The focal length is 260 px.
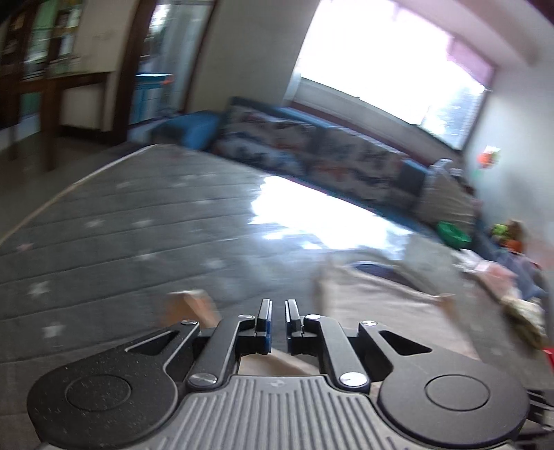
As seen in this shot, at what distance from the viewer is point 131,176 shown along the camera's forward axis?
0.428m

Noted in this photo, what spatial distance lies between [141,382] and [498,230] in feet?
7.895

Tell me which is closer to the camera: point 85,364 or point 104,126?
point 85,364

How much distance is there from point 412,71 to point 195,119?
2369 mm

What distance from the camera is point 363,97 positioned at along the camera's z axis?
7.593 ft

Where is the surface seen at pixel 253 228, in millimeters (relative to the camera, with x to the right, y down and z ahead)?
(-42, -25, 415)

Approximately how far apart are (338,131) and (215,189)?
1.512 m

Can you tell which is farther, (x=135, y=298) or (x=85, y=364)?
(x=135, y=298)

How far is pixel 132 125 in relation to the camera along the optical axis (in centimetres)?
260.0

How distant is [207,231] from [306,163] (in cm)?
156.5

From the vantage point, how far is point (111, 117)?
1892 millimetres

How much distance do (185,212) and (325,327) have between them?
35.0 cm

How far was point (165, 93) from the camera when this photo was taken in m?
2.918

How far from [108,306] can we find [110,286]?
0.094 ft

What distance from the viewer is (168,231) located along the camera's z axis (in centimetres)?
34.4

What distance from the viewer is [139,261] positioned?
28.0 centimetres

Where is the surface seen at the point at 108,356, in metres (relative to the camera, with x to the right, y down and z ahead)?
(-0.051, 0.034, 0.060)

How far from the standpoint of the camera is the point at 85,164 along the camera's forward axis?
164.9 centimetres

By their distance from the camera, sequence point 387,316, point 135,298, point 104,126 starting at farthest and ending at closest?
point 104,126
point 387,316
point 135,298

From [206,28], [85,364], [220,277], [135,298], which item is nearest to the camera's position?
[85,364]

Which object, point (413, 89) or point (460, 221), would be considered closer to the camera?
point (460, 221)

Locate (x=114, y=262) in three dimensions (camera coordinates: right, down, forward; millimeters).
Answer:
(-198, 23, 263)

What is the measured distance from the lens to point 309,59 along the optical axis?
215.9 centimetres
